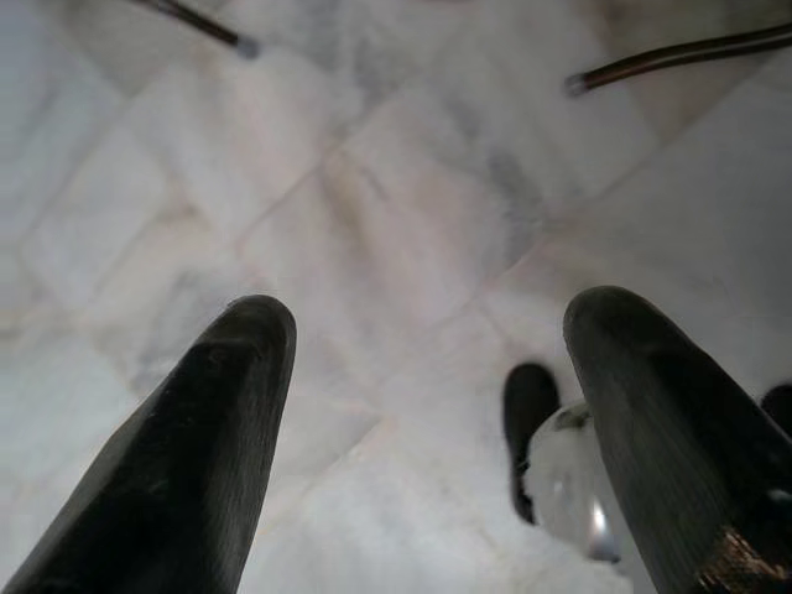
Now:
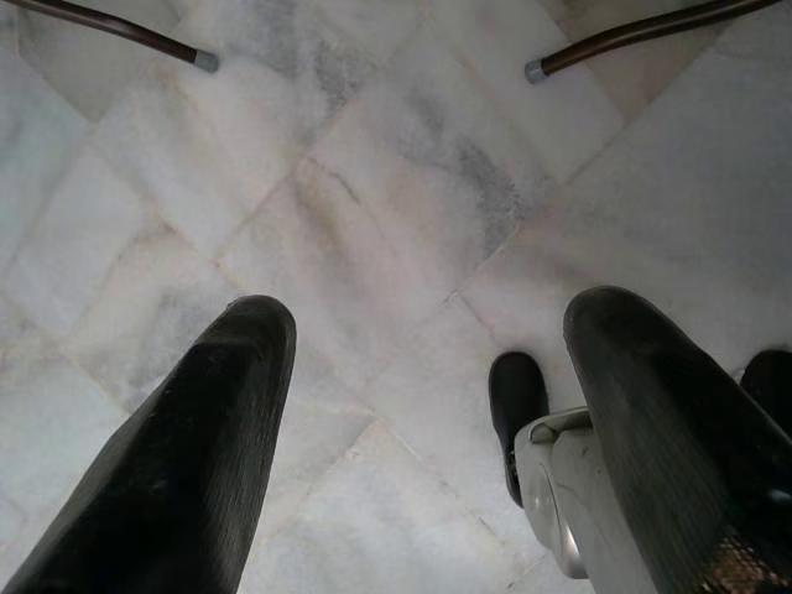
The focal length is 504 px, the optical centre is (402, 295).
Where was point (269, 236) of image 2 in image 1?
[292, 226]
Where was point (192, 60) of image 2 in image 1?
[233, 44]
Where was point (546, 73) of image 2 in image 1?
[588, 87]
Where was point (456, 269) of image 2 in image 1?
[477, 275]
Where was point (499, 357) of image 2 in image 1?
[514, 367]
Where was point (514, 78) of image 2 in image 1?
[553, 91]
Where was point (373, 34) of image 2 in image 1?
[414, 35]
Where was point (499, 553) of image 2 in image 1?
[496, 566]
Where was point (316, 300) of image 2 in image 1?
[334, 294]
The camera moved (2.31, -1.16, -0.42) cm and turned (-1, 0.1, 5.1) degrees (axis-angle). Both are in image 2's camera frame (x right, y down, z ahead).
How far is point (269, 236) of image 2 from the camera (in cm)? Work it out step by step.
In image 1: (292, 226)
Lens distortion: small
Without the rotation = (292, 226) rotated by (1, -0.1, -5.1) degrees = (285, 227)
Disparity in x = 285 - 269 = 16 px
Pixels from centre = 285 - 402 = -117 px
Depth = (focal length * move right - pixels from centre * move ahead) / disparity = (504 * 2.31 - (-117) * (-0.42)) / 16 = (1164.24 - 49.14) / 16 = 1115.1 / 16 = 69.7 cm
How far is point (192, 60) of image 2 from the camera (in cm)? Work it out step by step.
In image 1: (233, 44)
Lens distortion: small
Without the rotation = (233, 44) rotated by (1, -0.1, -5.1) degrees = (208, 49)
Disparity in x = 208 - 192 = 16 px
Pixels from centre = 208 - 402 = -194 px
Depth = (focal length * move right - pixels from centre * move ahead) / disparity = (504 * 2.31 - (-194) * (-0.42)) / 16 = (1164.24 - 81.48) / 16 = 1082.76 / 16 = 67.7 cm
